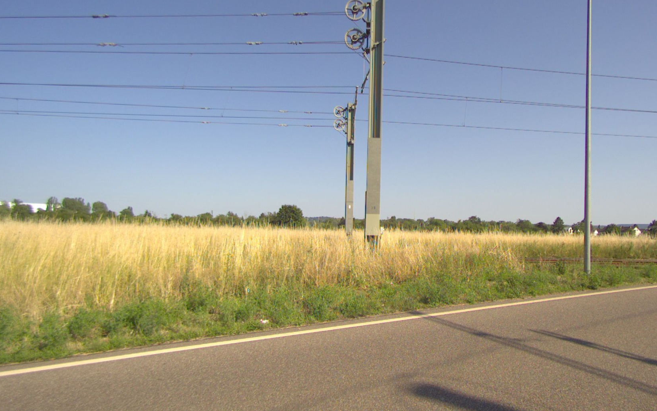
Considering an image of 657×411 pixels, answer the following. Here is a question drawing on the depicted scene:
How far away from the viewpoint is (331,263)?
8015 mm

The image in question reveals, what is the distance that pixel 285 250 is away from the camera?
30.3 feet

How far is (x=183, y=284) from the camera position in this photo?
6.77 m

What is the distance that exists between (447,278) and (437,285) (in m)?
1.49

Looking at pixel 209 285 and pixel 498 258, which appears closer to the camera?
pixel 209 285

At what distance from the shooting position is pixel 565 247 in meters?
19.2

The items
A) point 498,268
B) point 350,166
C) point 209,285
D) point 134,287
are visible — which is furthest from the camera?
point 350,166

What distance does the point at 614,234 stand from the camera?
64.9 feet

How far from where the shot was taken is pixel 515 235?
20355mm

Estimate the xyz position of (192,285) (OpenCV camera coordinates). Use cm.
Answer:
(-225, 129, 667)

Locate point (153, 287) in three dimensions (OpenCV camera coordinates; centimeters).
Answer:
(-285, 129, 659)

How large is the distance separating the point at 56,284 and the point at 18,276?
0.80m

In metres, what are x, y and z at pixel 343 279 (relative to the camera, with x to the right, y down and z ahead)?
(0.31, 1.44, 7.94)

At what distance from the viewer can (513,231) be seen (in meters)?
20.8

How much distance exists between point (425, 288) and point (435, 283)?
94 cm

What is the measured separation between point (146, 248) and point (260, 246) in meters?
2.53

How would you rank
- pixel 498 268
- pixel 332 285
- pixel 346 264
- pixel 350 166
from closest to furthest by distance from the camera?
pixel 332 285
pixel 346 264
pixel 498 268
pixel 350 166

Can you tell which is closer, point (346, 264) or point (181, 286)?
point (181, 286)

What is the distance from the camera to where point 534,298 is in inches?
287

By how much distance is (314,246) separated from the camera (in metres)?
9.82

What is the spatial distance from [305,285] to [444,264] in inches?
148

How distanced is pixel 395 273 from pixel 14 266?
22.3ft

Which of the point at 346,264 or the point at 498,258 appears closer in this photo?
the point at 346,264
